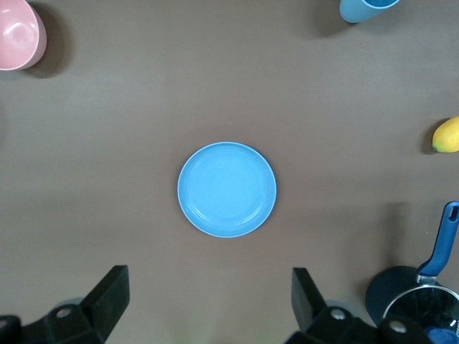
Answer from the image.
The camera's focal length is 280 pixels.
Is the blue plate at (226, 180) beyond where the jaws end up after a 0.21m advance along their pointing direction?
A. No
B. Yes
B.

How much lateral travel brings the tool tip in line with the blue plate?
0.006m right.

